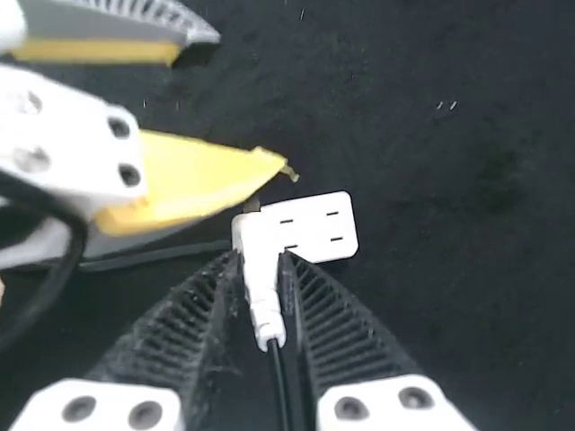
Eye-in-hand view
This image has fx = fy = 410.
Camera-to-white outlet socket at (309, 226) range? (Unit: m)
Around 0.185 metres.
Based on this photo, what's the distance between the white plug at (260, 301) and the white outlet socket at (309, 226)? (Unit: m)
Around 0.069 metres.
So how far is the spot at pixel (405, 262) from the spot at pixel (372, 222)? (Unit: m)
Around 0.027 metres.
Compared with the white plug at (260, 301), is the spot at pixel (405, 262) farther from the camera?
Yes.
